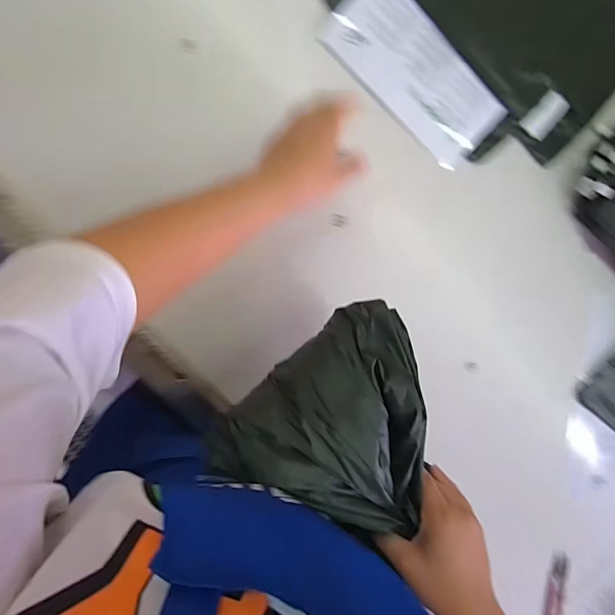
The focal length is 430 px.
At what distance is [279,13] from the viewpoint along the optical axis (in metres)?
0.499

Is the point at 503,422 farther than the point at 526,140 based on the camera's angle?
Yes

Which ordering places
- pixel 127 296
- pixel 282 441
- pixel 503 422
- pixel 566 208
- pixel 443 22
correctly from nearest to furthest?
1. pixel 127 296
2. pixel 282 441
3. pixel 443 22
4. pixel 566 208
5. pixel 503 422

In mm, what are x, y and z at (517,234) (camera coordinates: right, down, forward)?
(272, -95, 548)

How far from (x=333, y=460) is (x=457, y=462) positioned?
1.064 feet

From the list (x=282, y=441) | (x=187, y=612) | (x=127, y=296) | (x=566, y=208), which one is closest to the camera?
(x=187, y=612)

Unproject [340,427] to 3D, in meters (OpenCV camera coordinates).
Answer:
(0.028, 0.100, 0.359)

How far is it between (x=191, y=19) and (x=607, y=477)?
0.819 metres

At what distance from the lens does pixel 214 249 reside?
0.382 m

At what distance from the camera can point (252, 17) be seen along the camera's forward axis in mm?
502

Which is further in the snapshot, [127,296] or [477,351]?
[477,351]

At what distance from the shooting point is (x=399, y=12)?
46.8 centimetres

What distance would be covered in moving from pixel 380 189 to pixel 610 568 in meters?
0.645

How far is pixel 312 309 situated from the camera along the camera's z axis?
0.513 m

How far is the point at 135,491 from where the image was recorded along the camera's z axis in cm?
24.3

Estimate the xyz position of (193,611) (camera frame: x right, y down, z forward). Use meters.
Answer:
(-0.049, 0.132, 0.190)

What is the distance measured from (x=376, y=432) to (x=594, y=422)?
0.407 metres

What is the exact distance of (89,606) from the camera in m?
0.178

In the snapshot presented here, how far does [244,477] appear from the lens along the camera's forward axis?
0.347 m

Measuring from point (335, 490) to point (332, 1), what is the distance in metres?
0.504

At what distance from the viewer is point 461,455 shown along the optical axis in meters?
0.602

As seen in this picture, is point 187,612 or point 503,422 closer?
point 187,612

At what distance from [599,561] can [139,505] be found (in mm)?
697
